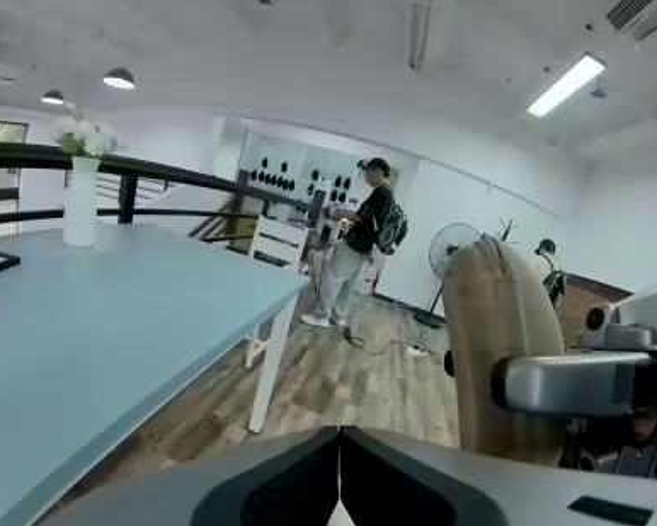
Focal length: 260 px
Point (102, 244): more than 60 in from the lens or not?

no

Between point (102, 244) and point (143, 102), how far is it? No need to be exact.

537 cm

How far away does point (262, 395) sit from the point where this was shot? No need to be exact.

97 cm

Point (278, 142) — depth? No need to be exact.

547 cm

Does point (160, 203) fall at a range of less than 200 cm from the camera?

no

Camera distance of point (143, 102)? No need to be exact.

400 cm

